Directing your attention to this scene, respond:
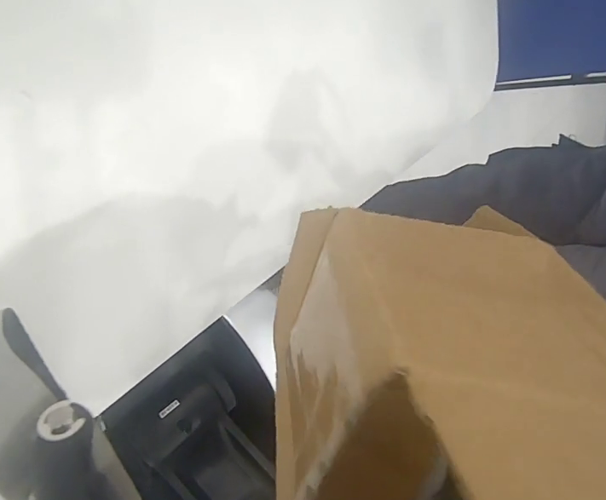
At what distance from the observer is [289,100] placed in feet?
0.968

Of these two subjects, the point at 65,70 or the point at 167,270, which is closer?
the point at 65,70

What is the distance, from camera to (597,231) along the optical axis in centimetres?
72.5

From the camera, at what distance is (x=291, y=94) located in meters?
0.297

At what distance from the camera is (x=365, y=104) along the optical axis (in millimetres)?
356

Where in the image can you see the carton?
(472, 399)

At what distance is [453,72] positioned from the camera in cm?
45.4

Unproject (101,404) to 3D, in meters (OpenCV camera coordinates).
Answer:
(-0.117, 0.088, 0.218)

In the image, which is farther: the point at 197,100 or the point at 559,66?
the point at 559,66

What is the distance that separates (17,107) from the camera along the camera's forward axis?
177 millimetres

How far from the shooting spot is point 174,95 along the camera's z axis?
232mm

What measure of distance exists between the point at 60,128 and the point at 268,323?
1.866 ft

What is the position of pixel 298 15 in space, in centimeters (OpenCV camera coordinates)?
(-0.3, -15.2, 29.1)

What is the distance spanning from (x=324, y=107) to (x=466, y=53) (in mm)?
236

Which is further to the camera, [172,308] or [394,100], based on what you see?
[394,100]

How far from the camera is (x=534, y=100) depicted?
2628 millimetres

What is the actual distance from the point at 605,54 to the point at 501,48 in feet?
0.396

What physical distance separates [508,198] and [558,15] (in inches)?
14.74
